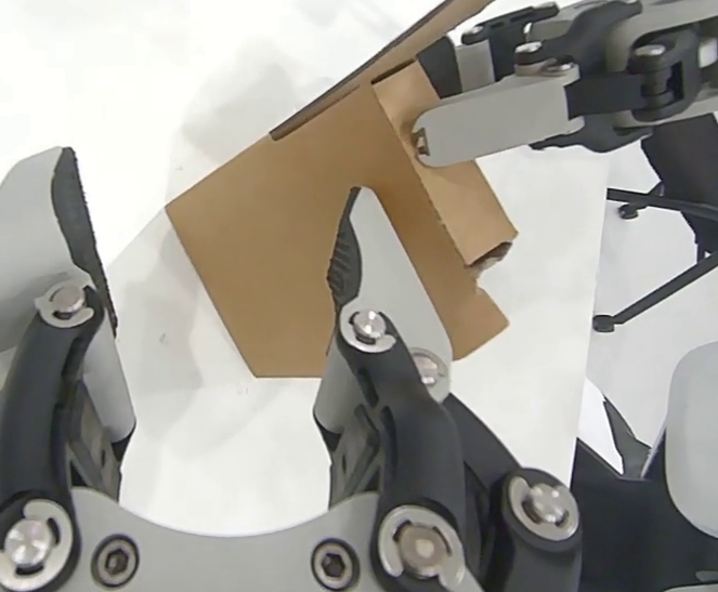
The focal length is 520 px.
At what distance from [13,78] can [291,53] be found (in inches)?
5.66

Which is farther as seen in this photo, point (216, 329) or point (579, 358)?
point (579, 358)

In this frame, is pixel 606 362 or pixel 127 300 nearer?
pixel 127 300

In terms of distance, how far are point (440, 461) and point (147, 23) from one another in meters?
0.214

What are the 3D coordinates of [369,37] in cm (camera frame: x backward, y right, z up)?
(-30.1, 1.0, 15.3)

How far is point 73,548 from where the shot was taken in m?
0.058

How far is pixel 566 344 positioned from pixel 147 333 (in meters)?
0.275

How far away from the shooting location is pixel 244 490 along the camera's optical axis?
0.209 meters

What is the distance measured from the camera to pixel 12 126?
159 millimetres

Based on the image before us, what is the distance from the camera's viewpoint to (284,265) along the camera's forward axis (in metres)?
0.178

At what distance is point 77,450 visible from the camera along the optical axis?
2.84 inches

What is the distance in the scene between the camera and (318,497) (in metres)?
0.232

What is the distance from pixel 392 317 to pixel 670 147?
1.496m

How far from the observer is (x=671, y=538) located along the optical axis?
55.0 centimetres

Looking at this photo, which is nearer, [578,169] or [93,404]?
[93,404]

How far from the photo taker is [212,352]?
0.676ft

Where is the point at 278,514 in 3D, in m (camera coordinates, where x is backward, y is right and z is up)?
(-0.218, -0.032, -0.086)

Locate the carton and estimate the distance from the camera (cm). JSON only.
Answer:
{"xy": [282, 270], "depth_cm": 17.9}
